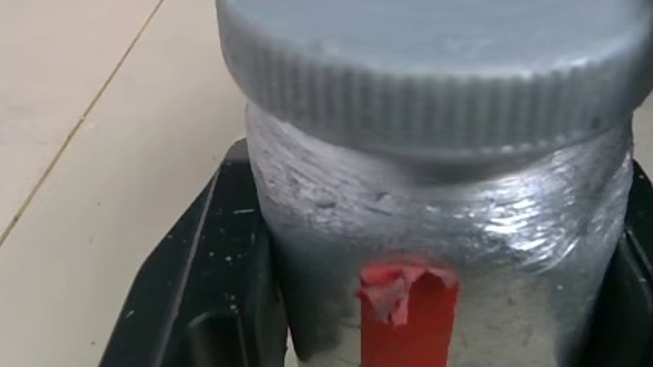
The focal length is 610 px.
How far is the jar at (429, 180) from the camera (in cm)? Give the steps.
Actual size ≈ 3.9 cm
Edges: (256, 180), (630, 180)
Size in the image = 630 - 256 = 374 px
Depth = focal length · actual size / size in the image = 610 · 3.9 / 374 = 6.4 cm
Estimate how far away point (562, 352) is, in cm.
6.9
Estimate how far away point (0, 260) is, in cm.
24.0
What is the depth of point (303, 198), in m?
0.060
